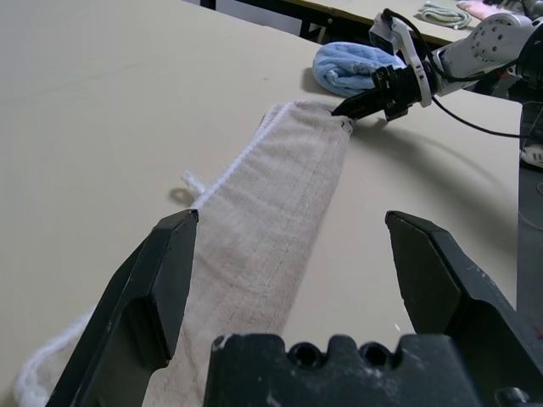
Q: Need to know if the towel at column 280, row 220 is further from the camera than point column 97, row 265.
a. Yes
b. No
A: a.
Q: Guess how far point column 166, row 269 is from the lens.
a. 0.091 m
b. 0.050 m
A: a.
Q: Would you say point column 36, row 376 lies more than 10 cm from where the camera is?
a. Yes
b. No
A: a.
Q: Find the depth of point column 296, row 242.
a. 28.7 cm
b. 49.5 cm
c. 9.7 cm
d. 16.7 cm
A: a.
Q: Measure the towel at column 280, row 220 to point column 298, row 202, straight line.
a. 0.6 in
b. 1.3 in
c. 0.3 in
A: b.
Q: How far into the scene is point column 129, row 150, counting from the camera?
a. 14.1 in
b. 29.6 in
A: a.
